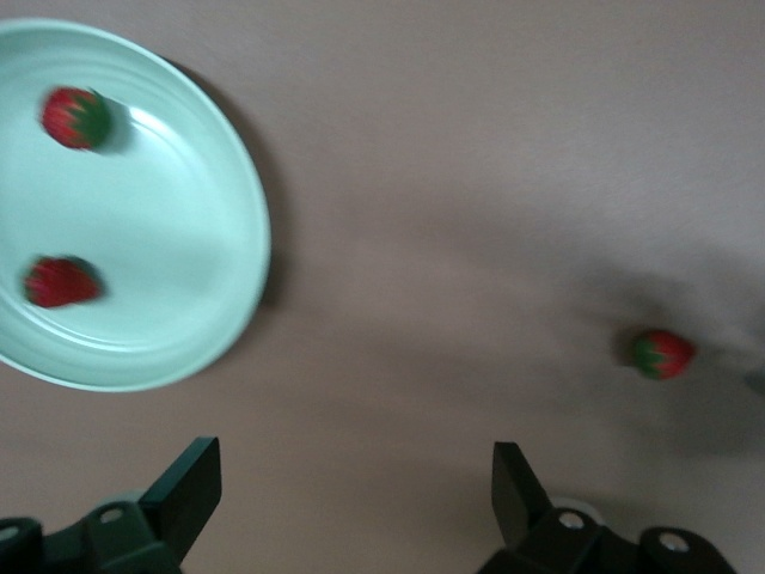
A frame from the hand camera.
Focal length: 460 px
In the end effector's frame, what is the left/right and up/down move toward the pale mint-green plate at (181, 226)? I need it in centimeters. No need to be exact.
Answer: Left: 11 cm; up: 9 cm.
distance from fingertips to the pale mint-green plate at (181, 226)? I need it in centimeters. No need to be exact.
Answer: 18 cm.
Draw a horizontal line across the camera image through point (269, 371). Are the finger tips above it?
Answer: No.
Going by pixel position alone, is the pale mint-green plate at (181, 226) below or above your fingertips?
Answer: Above.
